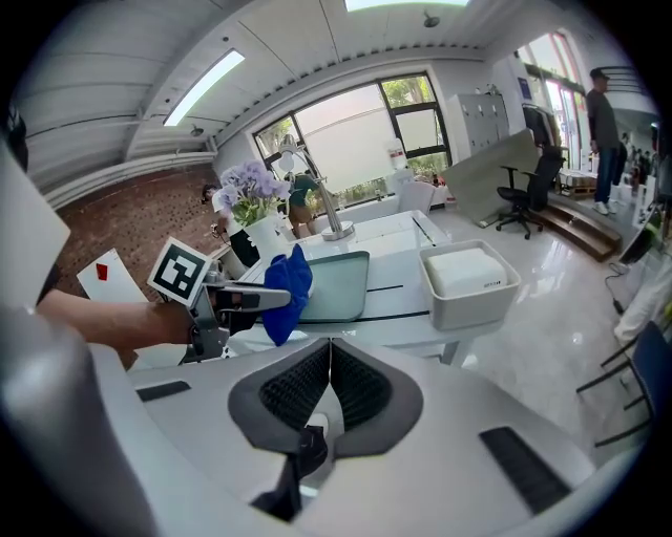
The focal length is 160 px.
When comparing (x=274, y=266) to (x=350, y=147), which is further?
(x=350, y=147)

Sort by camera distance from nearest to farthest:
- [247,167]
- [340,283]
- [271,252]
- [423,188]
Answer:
[247,167] < [271,252] < [340,283] < [423,188]

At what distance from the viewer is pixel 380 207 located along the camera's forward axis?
2798 millimetres

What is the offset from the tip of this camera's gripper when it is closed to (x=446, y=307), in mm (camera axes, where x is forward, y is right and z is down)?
(68, 151, 4)

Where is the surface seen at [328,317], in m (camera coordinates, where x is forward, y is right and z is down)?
(0.300, -0.012, 0.105)

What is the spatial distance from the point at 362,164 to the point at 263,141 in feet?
6.990

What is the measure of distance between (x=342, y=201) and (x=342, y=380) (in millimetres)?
3344

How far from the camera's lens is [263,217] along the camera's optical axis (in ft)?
0.914

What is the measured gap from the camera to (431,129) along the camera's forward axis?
6.877 feet

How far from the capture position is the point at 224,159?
2.708m

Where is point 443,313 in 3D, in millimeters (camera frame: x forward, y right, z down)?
(182, 145, 66)

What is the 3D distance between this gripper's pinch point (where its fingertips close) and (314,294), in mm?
276

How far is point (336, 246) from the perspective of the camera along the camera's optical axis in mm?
591

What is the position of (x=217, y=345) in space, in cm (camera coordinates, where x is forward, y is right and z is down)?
(17.3, -15.7, 11.1)

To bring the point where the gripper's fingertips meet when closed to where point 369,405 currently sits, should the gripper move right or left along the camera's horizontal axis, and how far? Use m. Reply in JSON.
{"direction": "right", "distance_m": 0.024}

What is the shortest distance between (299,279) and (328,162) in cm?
322.1

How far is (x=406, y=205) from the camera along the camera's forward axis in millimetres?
963

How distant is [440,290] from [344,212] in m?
3.000

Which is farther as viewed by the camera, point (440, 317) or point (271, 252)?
point (271, 252)

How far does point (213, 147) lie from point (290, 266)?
4.104 m

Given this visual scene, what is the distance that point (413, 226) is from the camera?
0.525 meters

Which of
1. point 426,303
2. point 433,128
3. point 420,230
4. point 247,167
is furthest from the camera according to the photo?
point 433,128

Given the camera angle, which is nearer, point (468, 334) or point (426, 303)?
point (468, 334)

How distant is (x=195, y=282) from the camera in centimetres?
14.8

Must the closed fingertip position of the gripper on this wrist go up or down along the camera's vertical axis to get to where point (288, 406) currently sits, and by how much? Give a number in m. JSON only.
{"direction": "down", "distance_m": 0.021}

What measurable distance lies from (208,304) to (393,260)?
1.269 feet

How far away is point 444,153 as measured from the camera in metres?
2.281
